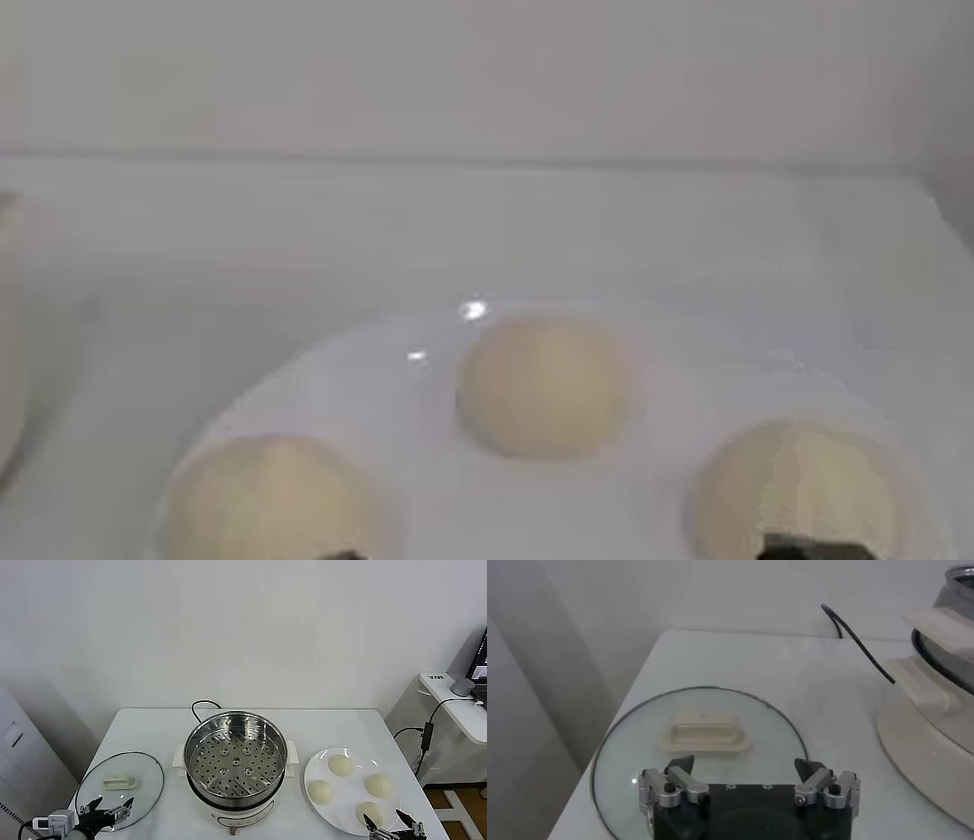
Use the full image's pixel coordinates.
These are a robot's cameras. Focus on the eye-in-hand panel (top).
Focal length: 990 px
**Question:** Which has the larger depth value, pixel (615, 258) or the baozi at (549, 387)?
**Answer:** It would be pixel (615, 258).

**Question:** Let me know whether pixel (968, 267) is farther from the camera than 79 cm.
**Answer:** No

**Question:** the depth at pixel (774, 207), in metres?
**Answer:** 0.681 m, roughly.

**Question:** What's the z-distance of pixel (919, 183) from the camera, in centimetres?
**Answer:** It's 71.6 cm away.

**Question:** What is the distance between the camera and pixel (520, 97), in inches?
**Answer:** I'd say 28.6 in.

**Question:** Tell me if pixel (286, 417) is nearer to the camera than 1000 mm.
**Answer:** Yes

